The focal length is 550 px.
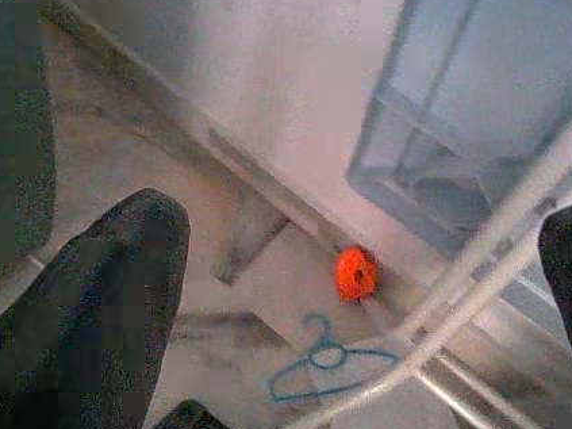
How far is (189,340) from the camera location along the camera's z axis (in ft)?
2.91

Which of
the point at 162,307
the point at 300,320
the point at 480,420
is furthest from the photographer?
the point at 300,320

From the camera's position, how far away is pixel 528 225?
0.49 meters

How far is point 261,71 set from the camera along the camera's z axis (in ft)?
2.91

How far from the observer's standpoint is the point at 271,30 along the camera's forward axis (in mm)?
822

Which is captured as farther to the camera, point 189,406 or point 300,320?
point 300,320

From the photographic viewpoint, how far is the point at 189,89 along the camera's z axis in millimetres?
1058

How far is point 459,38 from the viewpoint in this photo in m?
0.51

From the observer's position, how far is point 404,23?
53.9 centimetres

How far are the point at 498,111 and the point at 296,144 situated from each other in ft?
1.47

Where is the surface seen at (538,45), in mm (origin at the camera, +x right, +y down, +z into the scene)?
(219, -146, 455)

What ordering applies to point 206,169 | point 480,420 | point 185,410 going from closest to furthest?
1. point 480,420
2. point 185,410
3. point 206,169

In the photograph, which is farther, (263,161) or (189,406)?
(263,161)

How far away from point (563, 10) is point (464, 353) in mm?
601

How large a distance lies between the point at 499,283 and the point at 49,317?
0.53 metres

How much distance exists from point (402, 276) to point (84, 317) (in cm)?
90.3

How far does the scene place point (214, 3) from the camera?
34.42 inches

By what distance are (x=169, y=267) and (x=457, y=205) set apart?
1.858 feet

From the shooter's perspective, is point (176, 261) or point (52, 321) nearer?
point (52, 321)

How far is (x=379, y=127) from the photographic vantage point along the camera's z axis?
66.9cm

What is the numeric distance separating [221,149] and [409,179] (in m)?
0.50

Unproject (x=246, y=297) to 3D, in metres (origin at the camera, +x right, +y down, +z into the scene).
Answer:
(-0.065, 0.140, 0.944)

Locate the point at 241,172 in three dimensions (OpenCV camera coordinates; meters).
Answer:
(-0.086, -0.082, 1.077)
